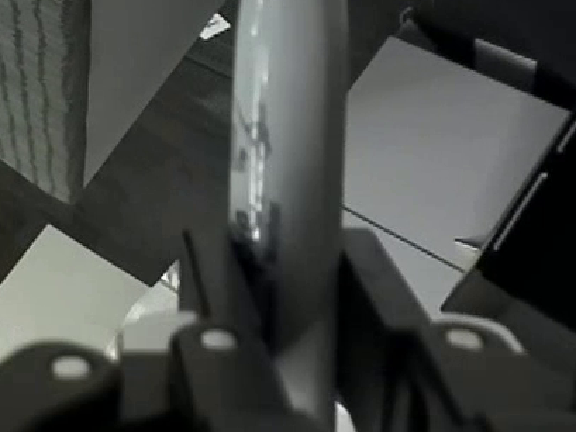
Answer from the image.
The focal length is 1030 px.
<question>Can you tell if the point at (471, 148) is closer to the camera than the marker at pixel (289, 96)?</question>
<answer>nope</answer>
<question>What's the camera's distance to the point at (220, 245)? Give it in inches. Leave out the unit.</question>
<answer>6.3</answer>
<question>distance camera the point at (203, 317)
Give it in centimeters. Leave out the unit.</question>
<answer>14.3</answer>
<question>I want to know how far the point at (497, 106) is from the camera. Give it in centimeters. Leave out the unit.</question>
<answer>164.5</answer>
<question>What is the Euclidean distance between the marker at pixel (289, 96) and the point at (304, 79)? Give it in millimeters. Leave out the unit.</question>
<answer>3</answer>
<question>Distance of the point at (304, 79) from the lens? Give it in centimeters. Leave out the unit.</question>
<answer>15.8</answer>
